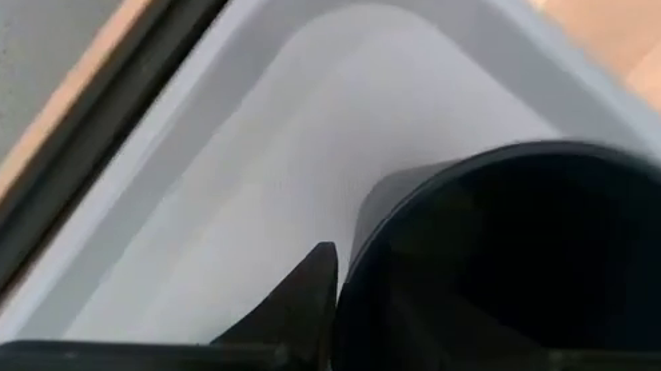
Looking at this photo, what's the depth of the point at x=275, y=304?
0.070 metres

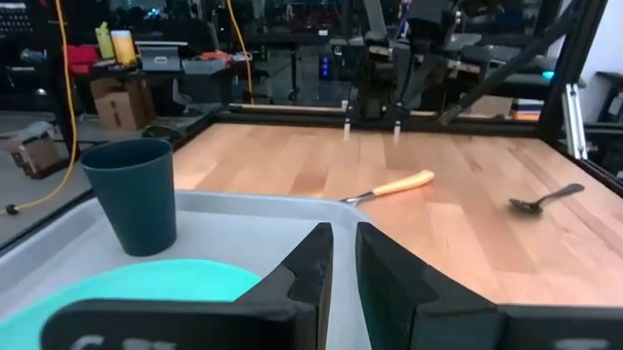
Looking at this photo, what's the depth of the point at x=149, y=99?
3.554 metres

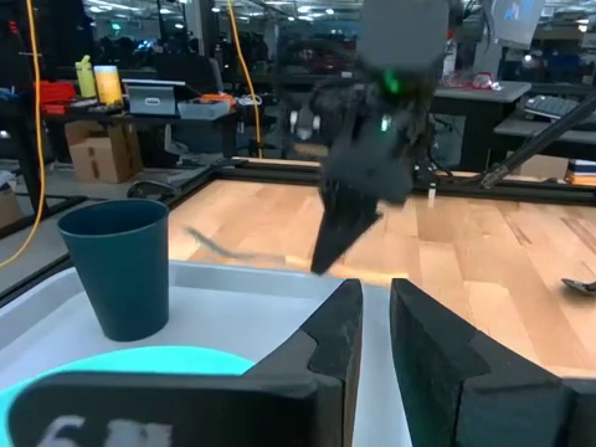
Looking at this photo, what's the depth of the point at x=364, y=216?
0.343 metres

